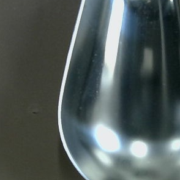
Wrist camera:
point x=60, y=1 distance to camera (centimeters) = 19
distance camera to point x=19, y=108 (centimeters) = 19
point x=38, y=22 to point x=52, y=82 straight line (centimeters) = 4
point x=10, y=124 camera distance (centimeters) = 20
lens-to-point x=30, y=23 distance (centimeters) = 19
straight-line distance point x=35, y=63 to point x=10, y=124 (centimeters) = 5
point x=35, y=63 depth estimate (centimeters) = 19
range to point x=52, y=82 (centimeters) = 19
